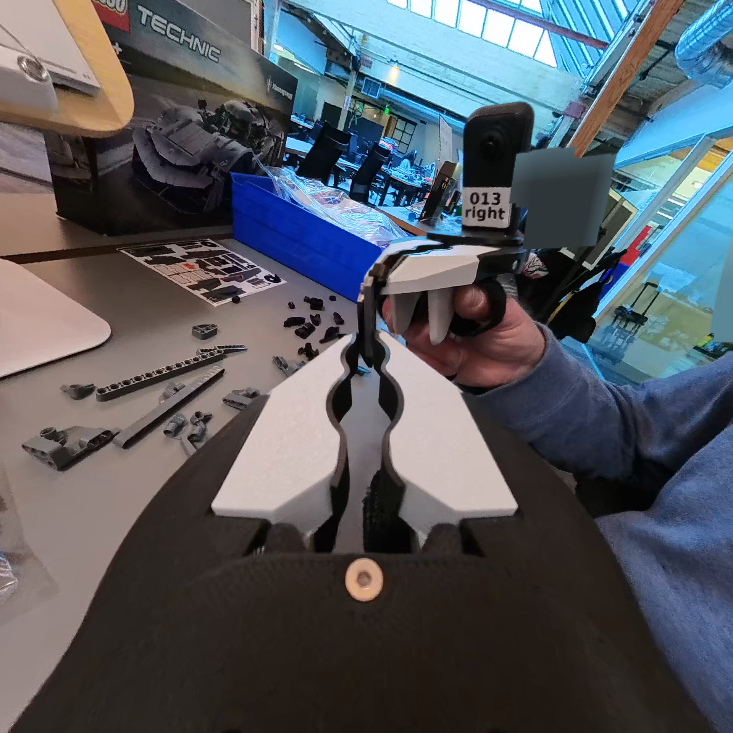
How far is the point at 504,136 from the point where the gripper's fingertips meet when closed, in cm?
17.9

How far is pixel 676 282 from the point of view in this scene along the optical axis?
321.4cm

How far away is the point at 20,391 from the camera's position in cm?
20.9

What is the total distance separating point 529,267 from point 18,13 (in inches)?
78.02

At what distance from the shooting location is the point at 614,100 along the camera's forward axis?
9.345 ft

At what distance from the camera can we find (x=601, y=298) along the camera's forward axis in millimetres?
3739

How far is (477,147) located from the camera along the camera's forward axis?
0.728 ft

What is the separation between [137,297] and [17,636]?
0.292 m

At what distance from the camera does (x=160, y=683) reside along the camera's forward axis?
0.039 m

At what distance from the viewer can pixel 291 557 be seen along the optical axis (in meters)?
0.052

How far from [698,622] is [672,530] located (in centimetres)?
6.3

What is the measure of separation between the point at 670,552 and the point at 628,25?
6178mm

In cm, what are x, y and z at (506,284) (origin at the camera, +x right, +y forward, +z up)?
(83.4, 182.8, 48.7)

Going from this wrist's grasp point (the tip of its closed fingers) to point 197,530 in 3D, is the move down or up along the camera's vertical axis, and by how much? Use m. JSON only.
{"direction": "down", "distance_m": 0.047}

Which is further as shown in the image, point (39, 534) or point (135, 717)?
point (39, 534)

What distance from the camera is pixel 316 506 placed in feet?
0.225

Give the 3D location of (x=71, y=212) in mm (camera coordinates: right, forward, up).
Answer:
(-378, 394, 198)

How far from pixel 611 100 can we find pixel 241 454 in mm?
4359

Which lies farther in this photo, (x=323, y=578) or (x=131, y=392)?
(x=131, y=392)

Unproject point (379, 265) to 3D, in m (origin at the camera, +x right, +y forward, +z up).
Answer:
(0.006, 0.149, 0.049)

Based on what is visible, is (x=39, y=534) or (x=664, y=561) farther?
(x=664, y=561)

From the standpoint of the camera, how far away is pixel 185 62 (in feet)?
1.266

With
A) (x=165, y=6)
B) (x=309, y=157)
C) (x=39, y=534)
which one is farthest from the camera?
(x=309, y=157)

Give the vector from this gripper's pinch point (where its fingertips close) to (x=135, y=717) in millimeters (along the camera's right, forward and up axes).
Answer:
(-28, -115, -58)

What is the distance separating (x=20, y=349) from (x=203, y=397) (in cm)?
13.0

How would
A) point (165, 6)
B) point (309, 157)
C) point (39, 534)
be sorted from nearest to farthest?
1. point (39, 534)
2. point (165, 6)
3. point (309, 157)

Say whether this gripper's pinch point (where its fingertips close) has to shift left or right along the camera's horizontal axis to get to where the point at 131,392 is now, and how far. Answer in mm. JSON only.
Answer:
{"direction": "left", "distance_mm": 183}
